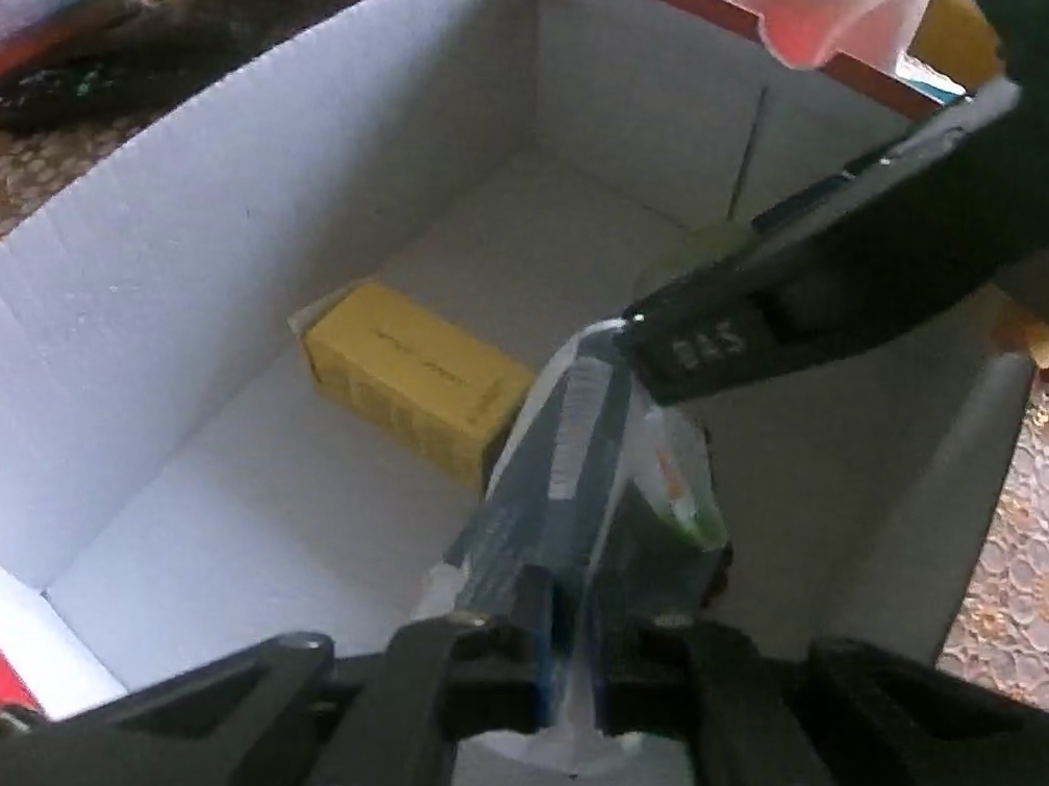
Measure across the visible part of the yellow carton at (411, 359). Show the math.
Actual size ≈ 4.0 cm
Endpoints: (372, 424), (438, 317)
Size in the image = √((438 - 372)² + (424 - 317)²) = 126 px
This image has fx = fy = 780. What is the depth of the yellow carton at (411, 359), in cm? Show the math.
Depth = focal length · actual size / size in the image = 780 · 4.0 / 126 = 24.8 cm
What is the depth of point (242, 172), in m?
0.21
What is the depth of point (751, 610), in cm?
22.9
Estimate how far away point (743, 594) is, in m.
0.23
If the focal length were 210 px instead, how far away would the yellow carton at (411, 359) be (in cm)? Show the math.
Depth = focal length · actual size / size in the image = 210 · 4.0 / 126 = 6.7 cm
